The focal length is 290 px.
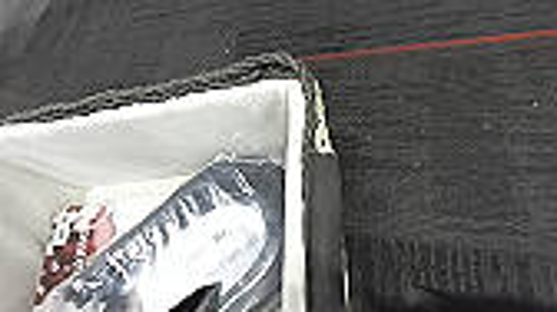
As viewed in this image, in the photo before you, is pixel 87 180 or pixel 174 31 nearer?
pixel 87 180

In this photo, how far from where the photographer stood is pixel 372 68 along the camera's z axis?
381mm

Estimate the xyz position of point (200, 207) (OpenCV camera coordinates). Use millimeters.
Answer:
(-70, 49, 289)

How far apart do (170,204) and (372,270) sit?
21.4 cm

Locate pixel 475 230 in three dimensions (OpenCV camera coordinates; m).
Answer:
(0.196, 0.069, 0.275)

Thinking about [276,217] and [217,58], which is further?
[217,58]

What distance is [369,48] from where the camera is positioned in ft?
1.293

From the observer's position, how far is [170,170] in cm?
35.9

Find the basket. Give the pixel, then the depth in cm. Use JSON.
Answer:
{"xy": [167, 124], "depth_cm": 25.6}

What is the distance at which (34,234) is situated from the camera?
355 mm

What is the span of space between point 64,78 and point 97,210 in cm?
41.1

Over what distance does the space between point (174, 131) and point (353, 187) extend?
201mm

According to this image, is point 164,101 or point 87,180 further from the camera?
point 87,180

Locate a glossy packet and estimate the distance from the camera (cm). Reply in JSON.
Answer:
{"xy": [184, 240], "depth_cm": 29.2}

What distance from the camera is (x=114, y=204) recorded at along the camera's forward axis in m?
0.353

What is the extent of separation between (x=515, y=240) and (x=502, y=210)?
28mm

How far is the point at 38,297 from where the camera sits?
33.7 centimetres

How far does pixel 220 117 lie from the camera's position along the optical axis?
0.244m

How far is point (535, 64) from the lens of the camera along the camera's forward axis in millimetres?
316
